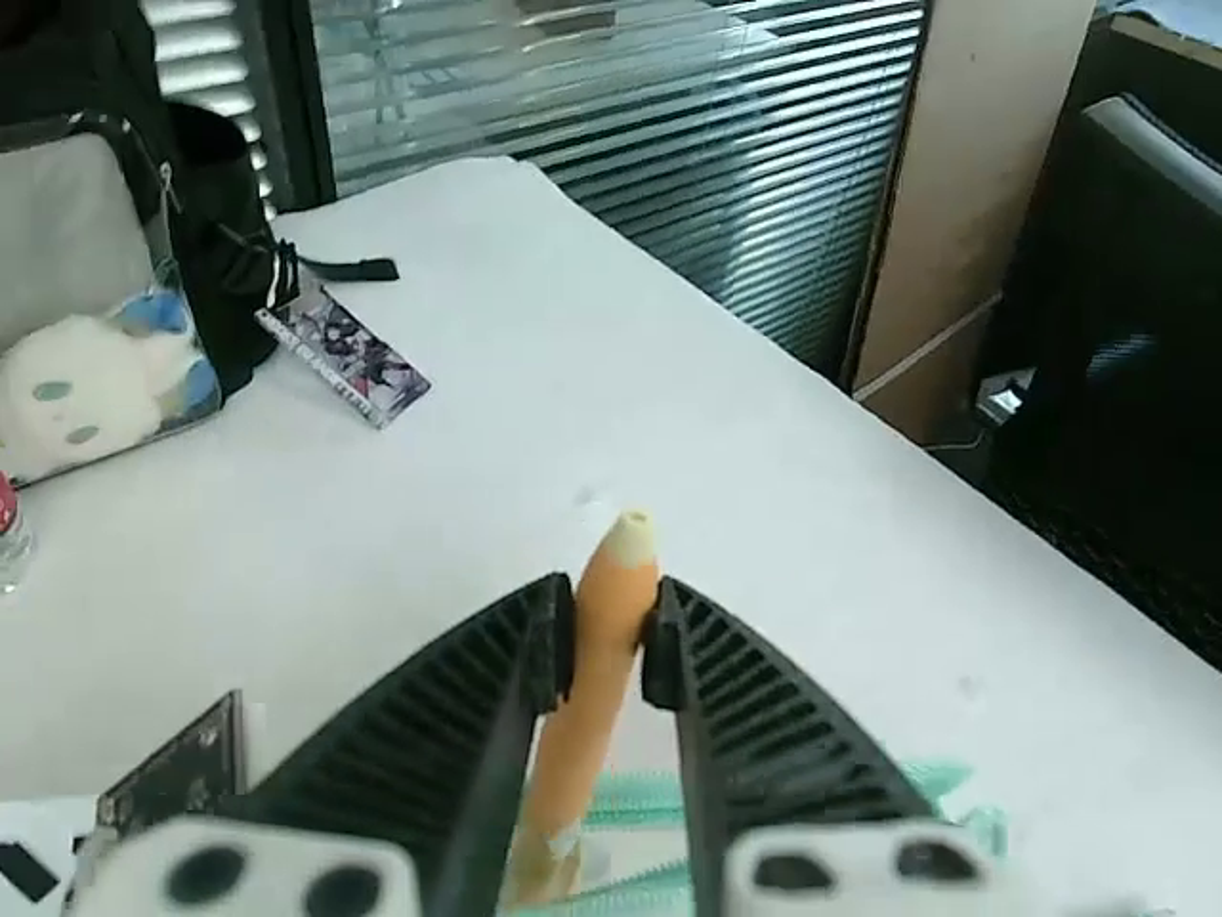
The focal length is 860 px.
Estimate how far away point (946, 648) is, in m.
0.450
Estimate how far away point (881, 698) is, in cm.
42.5
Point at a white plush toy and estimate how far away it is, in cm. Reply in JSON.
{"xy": [77, 394], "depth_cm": 42.9}
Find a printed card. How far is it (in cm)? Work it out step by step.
Location: (346, 354)
Endpoints: (290, 302), (405, 409)
Size in pixels = √((405 - 290)² + (409 - 302)²) = 157 px
Real size ≈ 9.6 cm
Depth = focal length × real size / size in pixels = 860 × 9.6 / 157 = 52.6 cm
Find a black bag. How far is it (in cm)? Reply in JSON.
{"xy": [189, 190], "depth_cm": 44.0}
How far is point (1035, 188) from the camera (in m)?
1.347
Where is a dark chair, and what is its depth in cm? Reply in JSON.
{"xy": [1148, 285], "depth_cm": 49.7}
